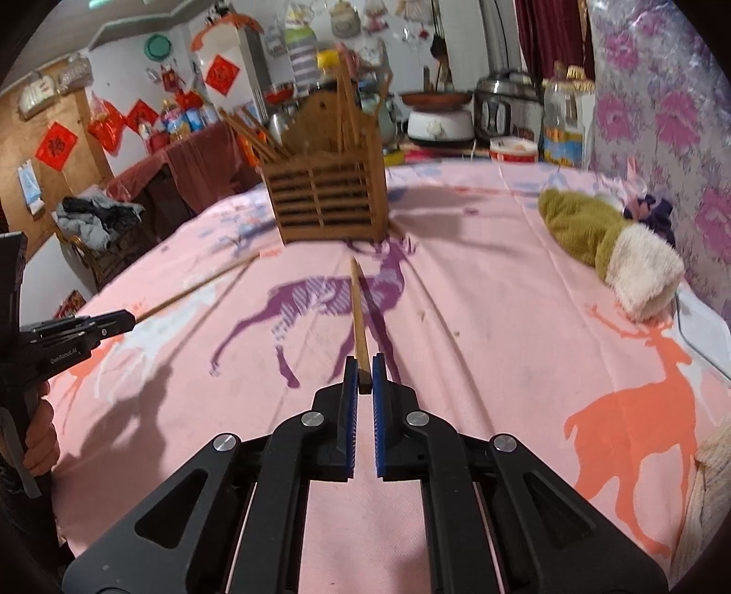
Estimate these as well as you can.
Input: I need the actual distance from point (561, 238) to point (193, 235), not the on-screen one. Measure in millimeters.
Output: 644 mm
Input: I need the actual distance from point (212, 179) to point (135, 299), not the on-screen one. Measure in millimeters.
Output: 1721 mm
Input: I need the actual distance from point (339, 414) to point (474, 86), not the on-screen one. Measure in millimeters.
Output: 2357 mm
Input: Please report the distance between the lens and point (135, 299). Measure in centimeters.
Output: 32.9 cm
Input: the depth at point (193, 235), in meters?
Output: 0.513 m
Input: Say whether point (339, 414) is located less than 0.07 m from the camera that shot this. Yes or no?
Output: no
